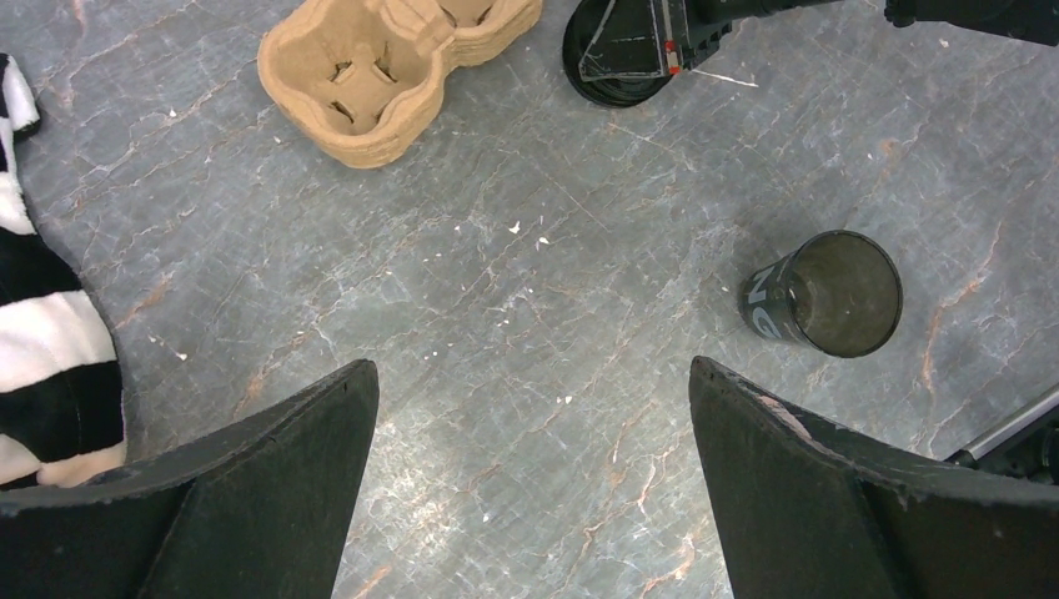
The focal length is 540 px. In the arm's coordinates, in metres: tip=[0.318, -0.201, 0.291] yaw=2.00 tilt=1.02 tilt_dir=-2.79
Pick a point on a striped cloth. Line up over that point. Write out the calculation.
Striped cloth: at (60, 374)
Where the gripper would land: (493, 371)
Gap right in the picture ≈ -0.282 m
Gap up in the picture ≈ -0.001 m
Picture right, in the arm's axes = (cos(yaw), sin(yaw)) = (cos(2.00), sin(2.00)) = (-0.416, 0.909)
Picture up, in the arm's axes = (-sin(yaw), cos(yaw)) = (-0.909, -0.416)
Move = gap right · picture right + gap up · picture up = -0.282 · (-0.416, 0.909) + (-0.001) · (-0.909, -0.416) = (0.118, -0.256) m
Goal = tip + move = (0.318, -0.201) + (0.118, -0.256) = (0.436, -0.457) m
Length of the move = √(0.118² + (-0.256)²) = 0.282 m
Already lined up (within 0.02 m)? 0.282 ≥ 0.02, so no
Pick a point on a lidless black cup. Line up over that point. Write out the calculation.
Lidless black cup: at (822, 300)
Where the gripper would land: (493, 371)
Gap right in the picture ≈ 0.264 m
Gap up in the picture ≈ 0.055 m
Picture right, in the arm's axes = (cos(yaw), sin(yaw)) = (cos(2.00), sin(2.00)) = (-0.416, 0.909)
Picture up, in the arm's axes = (-sin(yaw), cos(yaw)) = (-0.909, -0.416)
Move = gap right · picture right + gap up · picture up = 0.264 · (-0.416, 0.909) + 0.055 · (-0.909, -0.416) = (-0.160, 0.217) m
Goal = tip + move = (0.318, -0.201) + (-0.160, 0.217) = (0.158, 0.016) m
Length of the move = √((-0.160)² + 0.217²) = 0.270 m
Already lined up (within 0.02 m)? 0.270 ≥ 0.02, so no
